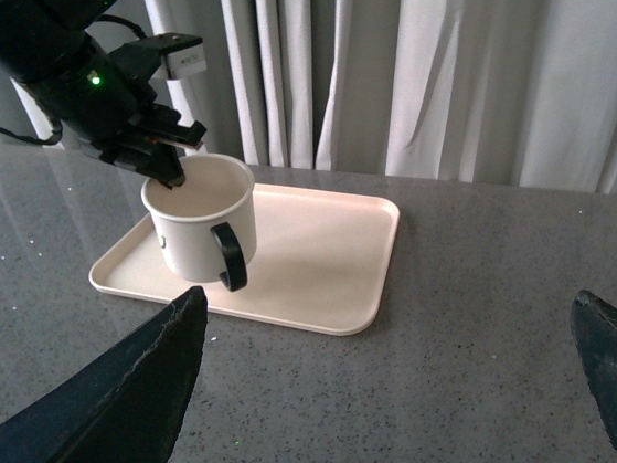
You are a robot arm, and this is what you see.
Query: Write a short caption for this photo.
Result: Robot gripper holding mug above tray
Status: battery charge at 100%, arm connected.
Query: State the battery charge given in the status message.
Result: 100%
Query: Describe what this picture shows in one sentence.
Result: A black robotic gripper holds a white mug with a black handle over a pale pink tray on a speckled grey surface, with light curtains behind.
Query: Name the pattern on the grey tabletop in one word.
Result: Speckled
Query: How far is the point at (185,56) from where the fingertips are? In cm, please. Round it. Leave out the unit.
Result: 32
